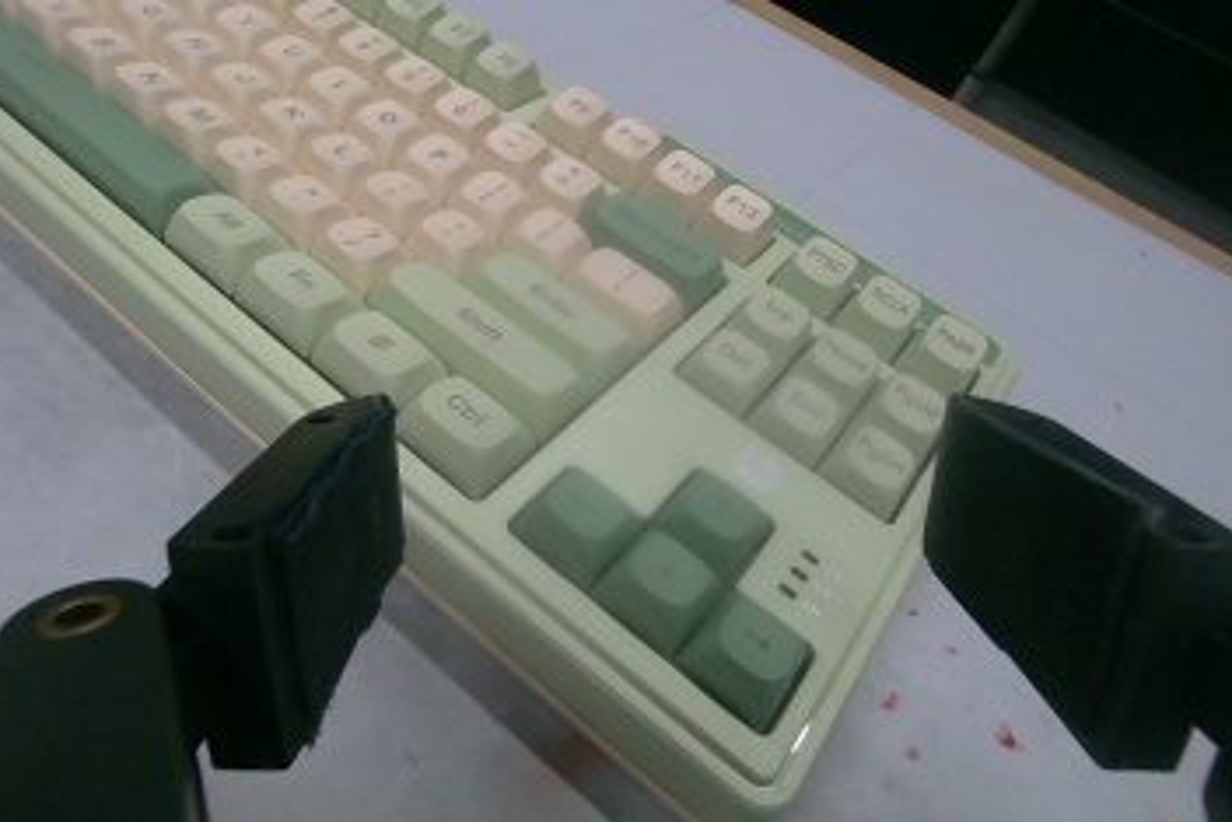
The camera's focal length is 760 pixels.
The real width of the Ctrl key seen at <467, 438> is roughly 2.3 cm.
